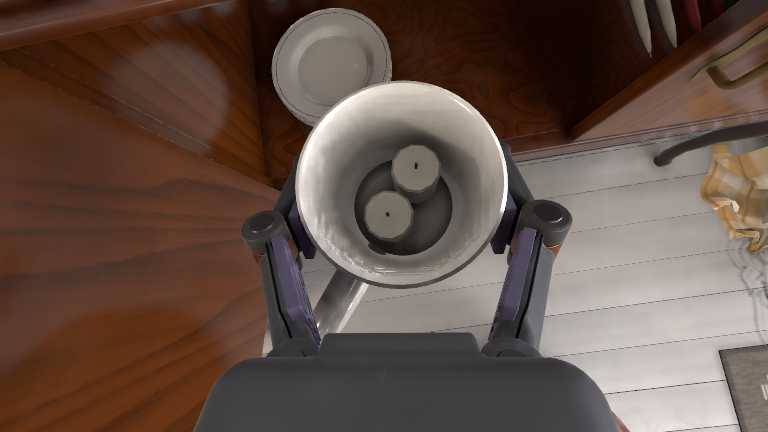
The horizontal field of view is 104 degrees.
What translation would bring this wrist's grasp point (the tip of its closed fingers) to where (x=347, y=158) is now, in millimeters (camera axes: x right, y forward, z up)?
(-24, 1, 10)

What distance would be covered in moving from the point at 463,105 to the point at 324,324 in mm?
90

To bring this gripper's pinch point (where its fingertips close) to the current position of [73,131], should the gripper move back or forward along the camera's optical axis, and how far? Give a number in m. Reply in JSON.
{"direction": "forward", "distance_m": 0.040}

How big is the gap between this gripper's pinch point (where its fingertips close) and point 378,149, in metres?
0.024

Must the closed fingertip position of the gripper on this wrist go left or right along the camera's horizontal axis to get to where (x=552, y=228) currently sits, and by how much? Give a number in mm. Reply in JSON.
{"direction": "right", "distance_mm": 43}

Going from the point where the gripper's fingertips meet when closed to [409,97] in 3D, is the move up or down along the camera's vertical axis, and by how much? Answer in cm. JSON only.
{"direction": "up", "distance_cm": 2.8}

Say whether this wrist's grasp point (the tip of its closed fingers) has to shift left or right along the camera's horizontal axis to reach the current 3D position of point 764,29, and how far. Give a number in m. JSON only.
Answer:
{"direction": "right", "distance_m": 0.271}

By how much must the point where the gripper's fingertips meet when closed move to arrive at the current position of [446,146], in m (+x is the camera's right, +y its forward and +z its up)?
(0.020, -0.002, 0.015)

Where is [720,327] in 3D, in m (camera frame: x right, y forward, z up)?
(0.864, 0.777, -0.286)

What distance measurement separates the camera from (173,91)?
0.303 meters

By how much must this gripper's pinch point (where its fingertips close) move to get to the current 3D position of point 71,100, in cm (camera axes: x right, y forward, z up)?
(-18.5, 3.7, 5.0)

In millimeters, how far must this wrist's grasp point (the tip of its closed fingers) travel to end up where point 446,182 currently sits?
37

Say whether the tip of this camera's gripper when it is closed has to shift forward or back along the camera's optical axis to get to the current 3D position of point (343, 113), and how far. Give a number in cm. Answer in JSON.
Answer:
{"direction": "back", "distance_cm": 2.5}

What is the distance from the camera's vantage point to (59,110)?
167 millimetres

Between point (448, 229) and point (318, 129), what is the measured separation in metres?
0.083

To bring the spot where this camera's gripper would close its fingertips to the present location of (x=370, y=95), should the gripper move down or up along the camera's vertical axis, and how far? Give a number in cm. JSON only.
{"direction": "up", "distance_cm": 2.7}

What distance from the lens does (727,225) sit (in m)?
0.796

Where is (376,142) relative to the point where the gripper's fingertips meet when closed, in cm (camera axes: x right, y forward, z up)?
(-1.1, 0.6, 1.9)

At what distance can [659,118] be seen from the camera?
1.300 feet

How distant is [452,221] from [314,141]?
3.20 inches
